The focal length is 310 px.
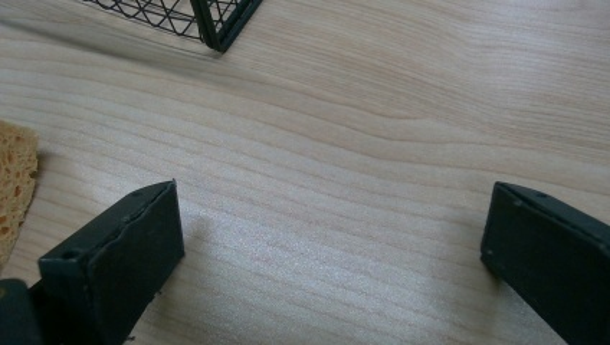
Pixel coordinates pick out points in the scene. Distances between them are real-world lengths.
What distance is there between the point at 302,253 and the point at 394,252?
0.028m

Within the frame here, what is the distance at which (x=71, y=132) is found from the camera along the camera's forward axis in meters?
0.116

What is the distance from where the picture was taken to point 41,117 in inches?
4.70

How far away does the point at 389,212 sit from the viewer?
10.2cm

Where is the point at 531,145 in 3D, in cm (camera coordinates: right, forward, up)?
(8.3, 11.3, 1.0)

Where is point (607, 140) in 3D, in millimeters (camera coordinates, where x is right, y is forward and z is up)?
(111, 114, 12)

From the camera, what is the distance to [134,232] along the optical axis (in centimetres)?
6.4

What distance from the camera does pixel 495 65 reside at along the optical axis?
0.429 feet

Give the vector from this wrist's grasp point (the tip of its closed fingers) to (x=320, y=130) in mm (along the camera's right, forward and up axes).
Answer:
(-3, 4, 22)

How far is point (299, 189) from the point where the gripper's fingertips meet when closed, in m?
0.012

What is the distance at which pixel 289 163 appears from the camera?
11.0cm

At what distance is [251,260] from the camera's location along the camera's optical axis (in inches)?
3.74

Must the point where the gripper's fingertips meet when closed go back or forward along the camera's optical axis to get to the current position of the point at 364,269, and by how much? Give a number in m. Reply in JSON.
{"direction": "back", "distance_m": 0.019}

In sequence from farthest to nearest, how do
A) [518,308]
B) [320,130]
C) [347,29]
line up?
[347,29] → [320,130] → [518,308]

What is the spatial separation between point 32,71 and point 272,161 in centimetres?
11.2

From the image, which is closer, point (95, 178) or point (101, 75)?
point (95, 178)

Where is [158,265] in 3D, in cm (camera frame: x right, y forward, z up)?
(-3.4, 7.3, -2.2)

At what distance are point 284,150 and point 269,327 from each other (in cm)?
5.7

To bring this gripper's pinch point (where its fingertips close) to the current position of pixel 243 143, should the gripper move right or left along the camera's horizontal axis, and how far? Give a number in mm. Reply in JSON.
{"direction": "left", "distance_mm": 31}

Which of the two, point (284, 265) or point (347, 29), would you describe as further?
point (347, 29)

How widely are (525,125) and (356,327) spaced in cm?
9.7

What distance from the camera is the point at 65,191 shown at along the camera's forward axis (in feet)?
0.345

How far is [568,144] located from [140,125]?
6.25 inches

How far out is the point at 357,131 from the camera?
0.116 metres

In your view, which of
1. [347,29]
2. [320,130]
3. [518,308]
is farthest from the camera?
[347,29]
